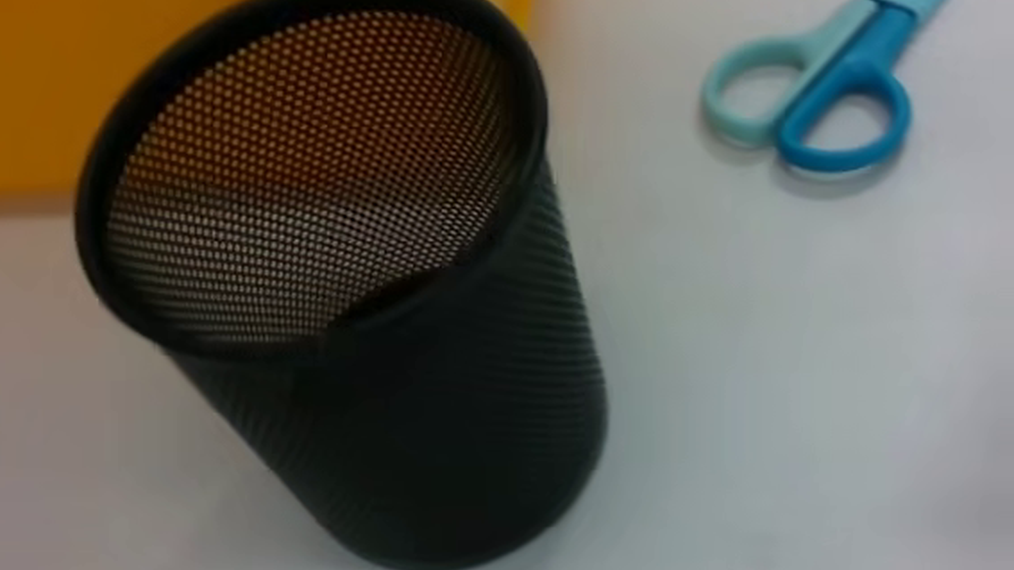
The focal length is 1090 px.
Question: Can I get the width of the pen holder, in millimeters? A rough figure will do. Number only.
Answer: 76

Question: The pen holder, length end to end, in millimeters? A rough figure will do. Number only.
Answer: 124

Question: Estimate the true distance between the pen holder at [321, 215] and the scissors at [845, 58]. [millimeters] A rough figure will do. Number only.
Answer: 143

